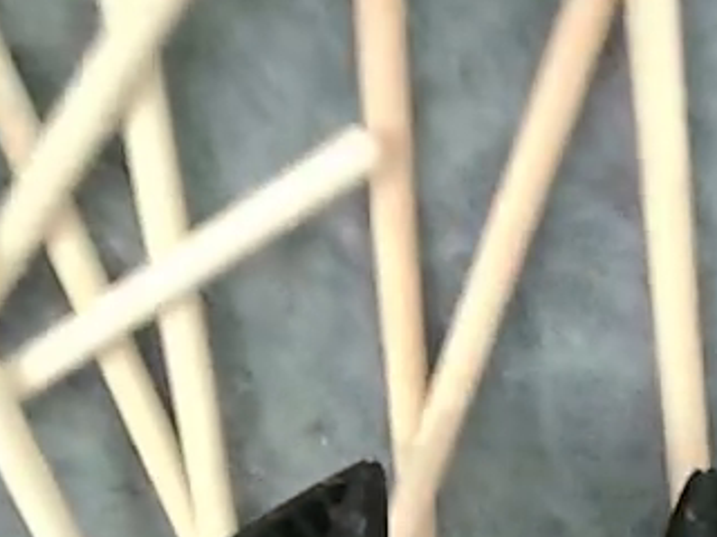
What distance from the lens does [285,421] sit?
6.29 inches

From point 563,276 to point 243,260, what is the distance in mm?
48

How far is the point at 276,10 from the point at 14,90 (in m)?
0.04

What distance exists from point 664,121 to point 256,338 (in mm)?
67

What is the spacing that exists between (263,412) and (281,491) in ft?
0.05

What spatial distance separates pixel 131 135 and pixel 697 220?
81mm

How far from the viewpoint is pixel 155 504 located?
6.58 inches

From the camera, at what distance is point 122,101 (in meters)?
0.14

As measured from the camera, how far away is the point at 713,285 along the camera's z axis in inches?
5.94

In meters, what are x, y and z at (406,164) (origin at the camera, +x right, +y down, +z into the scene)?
(0.007, -0.015, 0.143)

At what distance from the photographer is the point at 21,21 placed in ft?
0.46

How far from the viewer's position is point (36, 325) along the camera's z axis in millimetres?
155

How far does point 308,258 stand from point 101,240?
2.9 cm

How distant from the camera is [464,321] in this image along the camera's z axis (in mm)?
149

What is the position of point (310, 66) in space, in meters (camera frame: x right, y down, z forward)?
(-0.006, -0.028, 0.142)

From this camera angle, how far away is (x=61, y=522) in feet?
0.54

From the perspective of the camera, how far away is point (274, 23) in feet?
0.46

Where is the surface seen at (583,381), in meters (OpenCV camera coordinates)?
(0.035, 0.018, 0.156)
